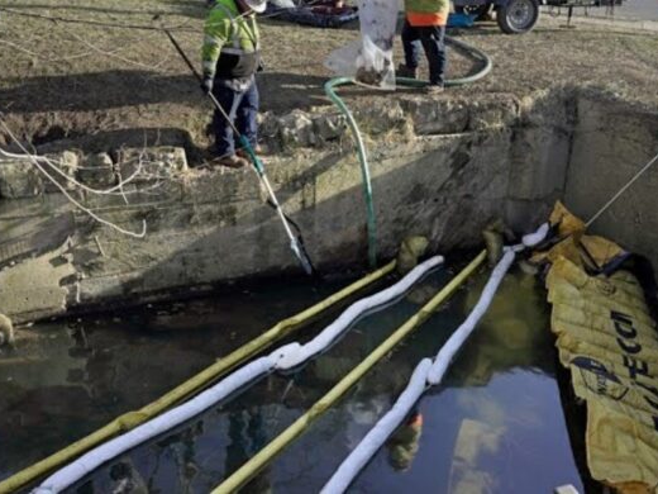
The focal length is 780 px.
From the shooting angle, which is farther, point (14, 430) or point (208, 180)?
point (208, 180)

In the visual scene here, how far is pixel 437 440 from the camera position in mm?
6977

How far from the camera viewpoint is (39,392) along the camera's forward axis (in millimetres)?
7418

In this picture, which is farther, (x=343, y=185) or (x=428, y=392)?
(x=343, y=185)

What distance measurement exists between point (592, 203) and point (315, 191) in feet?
11.9

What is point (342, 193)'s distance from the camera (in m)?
9.06

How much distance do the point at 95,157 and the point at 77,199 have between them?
0.46m

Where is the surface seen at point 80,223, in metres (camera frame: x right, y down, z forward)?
(-2.53, -0.24, 7.94)

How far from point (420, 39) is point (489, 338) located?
3853mm

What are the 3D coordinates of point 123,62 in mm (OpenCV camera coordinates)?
(-2621, -2346, 9961)

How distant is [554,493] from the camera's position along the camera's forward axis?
5.87m

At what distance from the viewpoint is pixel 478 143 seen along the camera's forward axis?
9500 mm

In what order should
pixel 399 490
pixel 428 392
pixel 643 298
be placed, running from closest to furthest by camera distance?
pixel 399 490 → pixel 428 392 → pixel 643 298

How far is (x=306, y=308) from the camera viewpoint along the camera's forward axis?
28.8ft

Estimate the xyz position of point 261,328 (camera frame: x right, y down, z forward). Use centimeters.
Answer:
(-73, 88, 842)

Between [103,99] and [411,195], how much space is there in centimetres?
380

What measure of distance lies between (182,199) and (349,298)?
7.25 ft

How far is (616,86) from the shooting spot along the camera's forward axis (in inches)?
391

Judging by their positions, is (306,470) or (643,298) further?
(643,298)

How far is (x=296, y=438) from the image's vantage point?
6.81m

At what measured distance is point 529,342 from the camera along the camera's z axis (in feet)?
27.9

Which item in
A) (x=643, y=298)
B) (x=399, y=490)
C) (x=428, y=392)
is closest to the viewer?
(x=399, y=490)

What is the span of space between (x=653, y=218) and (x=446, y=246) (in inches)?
97.8
